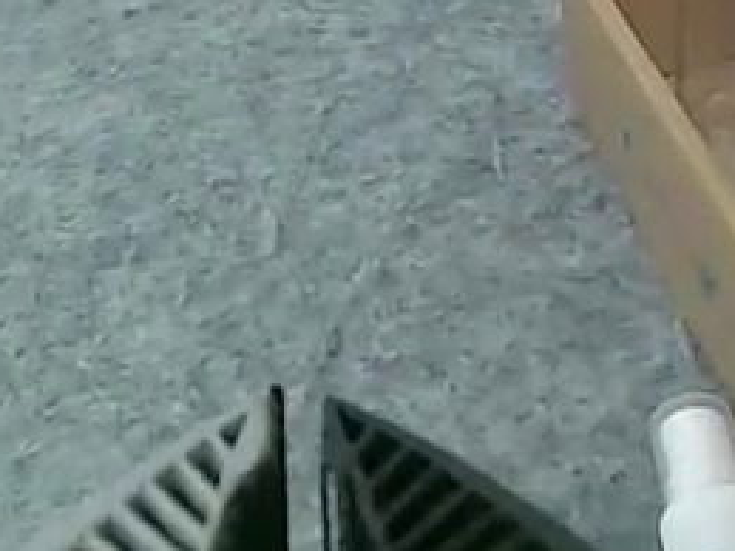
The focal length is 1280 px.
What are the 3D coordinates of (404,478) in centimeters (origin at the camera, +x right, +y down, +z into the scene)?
(0.3, 1.9, 12.0)

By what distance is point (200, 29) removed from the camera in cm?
36.5

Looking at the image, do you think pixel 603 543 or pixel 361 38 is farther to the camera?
pixel 361 38

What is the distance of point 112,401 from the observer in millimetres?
287

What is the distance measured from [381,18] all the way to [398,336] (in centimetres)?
11.0

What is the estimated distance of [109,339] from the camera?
299 millimetres

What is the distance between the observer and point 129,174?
333mm

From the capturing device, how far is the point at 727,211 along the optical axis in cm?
23.4

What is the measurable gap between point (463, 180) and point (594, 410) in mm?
72

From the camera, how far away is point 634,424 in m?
0.262

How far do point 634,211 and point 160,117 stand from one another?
0.432 ft

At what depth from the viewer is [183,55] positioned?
359mm

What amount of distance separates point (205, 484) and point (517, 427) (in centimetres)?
16.1

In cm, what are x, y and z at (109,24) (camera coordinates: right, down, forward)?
(-7.5, -7.3, 37.4)

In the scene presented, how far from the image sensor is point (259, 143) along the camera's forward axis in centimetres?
33.1

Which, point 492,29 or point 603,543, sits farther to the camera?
point 492,29

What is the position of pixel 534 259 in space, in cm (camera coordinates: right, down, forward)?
(3.8, -0.4, 29.1)

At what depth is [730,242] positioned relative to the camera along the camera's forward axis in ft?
0.770

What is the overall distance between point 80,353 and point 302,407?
2.21 inches
